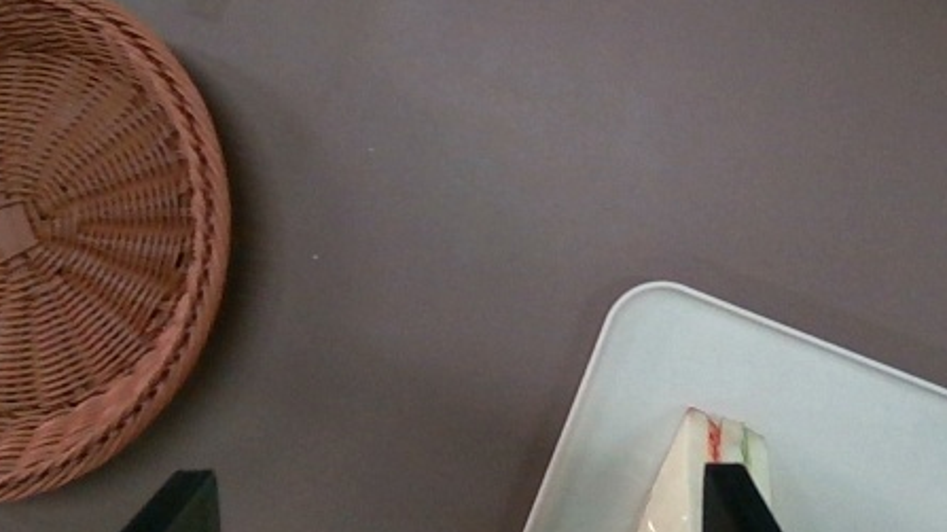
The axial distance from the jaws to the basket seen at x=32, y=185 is 33.1cm.
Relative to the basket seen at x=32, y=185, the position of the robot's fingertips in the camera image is lower.
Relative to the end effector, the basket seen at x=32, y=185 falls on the left.
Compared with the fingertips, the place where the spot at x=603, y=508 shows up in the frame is lower.
